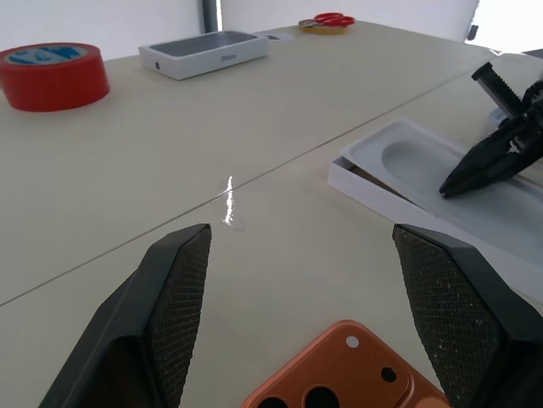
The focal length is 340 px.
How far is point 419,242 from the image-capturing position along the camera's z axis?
8.7 centimetres

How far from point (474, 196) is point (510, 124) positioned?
58mm

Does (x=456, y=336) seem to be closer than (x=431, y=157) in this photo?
Yes

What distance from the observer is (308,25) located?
0.72 m

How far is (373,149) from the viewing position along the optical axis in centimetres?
28.4

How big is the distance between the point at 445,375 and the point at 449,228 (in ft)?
0.55

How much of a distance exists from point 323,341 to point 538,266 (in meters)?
0.15

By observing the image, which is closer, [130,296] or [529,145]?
[130,296]

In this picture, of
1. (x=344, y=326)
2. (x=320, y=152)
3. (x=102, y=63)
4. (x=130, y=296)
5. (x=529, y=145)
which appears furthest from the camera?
(x=102, y=63)

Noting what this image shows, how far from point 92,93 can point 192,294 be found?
0.42 meters

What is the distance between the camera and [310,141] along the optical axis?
1.082ft

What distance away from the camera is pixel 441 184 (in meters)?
0.27

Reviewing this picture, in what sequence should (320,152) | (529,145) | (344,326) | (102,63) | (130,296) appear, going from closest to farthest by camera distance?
(130,296) → (344,326) → (529,145) → (320,152) → (102,63)

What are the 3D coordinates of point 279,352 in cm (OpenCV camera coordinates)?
(0.4, 6.9, 15.8)

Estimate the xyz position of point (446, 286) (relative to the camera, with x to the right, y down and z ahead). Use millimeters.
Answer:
(39, 18, 73)

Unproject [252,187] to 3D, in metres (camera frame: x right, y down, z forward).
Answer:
(-0.015, -0.015, 0.267)

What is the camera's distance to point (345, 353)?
5.84 inches

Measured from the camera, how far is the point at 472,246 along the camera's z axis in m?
0.08

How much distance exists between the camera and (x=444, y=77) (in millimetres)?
493

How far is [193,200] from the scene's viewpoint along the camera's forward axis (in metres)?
0.25

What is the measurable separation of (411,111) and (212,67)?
28.7 centimetres

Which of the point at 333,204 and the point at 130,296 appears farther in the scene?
the point at 333,204

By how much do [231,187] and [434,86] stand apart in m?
0.36
